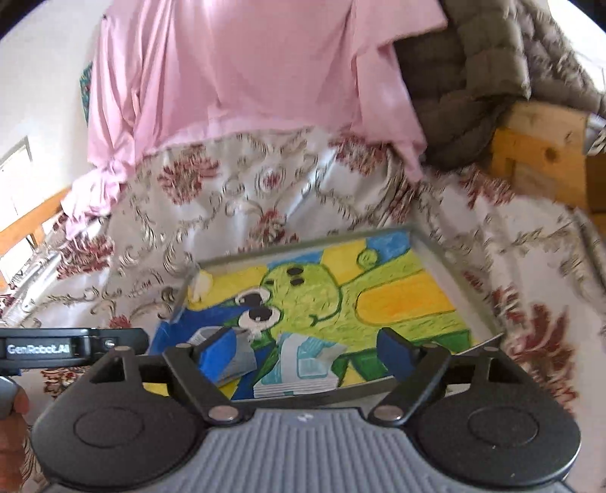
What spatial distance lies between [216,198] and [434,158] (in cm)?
46.5

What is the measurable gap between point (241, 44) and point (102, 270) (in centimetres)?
76.0

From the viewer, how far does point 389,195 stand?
1.594ft

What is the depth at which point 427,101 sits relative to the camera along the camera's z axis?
504 millimetres

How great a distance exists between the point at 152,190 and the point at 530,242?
0.68 m

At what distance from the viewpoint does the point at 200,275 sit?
0.41 m

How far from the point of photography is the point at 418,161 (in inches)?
20.29

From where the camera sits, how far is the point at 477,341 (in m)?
0.24

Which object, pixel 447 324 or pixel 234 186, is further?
pixel 234 186

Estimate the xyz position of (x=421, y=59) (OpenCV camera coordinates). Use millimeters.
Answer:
(257, -459, 469)

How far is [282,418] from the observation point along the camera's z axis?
2.18 inches

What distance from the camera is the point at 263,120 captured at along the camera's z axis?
61.1 cm

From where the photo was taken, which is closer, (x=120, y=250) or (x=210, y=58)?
(x=120, y=250)

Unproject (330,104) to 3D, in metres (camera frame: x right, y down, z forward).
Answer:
(0.072, -0.483, 0.752)

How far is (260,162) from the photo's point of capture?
1.745 feet

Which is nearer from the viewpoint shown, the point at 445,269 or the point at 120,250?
the point at 445,269

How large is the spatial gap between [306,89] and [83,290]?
2.570 ft

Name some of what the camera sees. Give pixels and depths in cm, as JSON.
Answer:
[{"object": "tray", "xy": [443, 263], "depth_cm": 33.3}]
